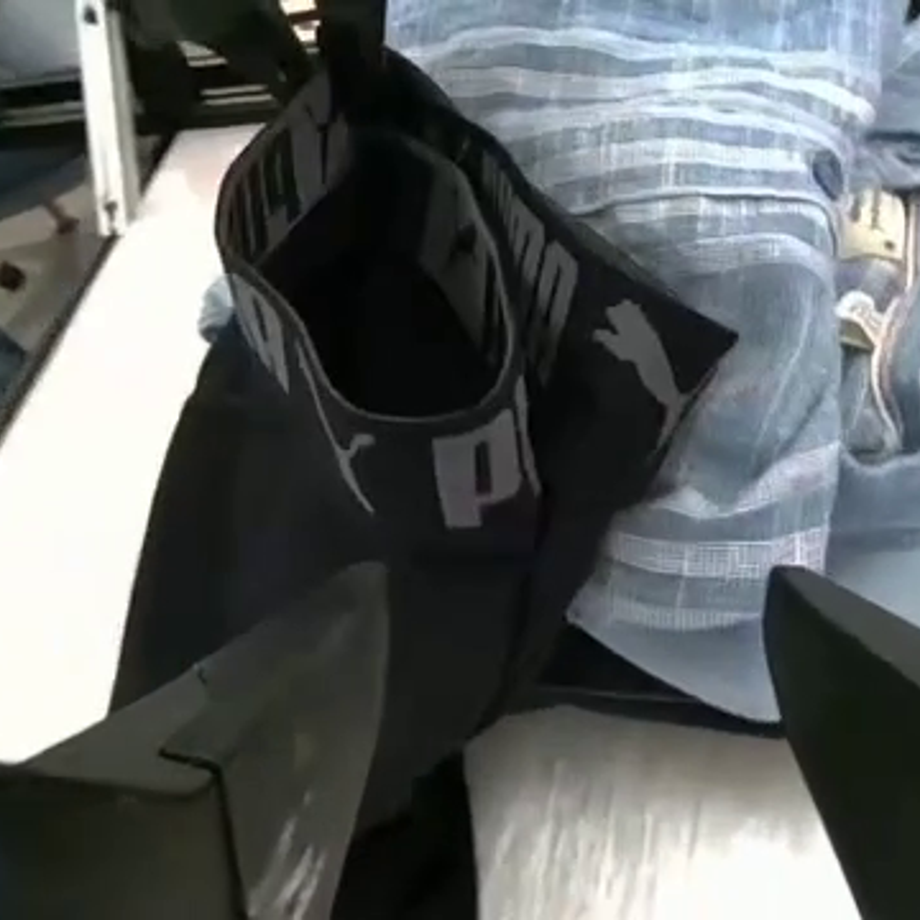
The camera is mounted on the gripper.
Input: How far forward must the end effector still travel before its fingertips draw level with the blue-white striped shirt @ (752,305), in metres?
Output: The blue-white striped shirt @ (752,305): 0.093 metres.
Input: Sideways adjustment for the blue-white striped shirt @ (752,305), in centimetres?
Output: From here, 4.6 centimetres to the right.
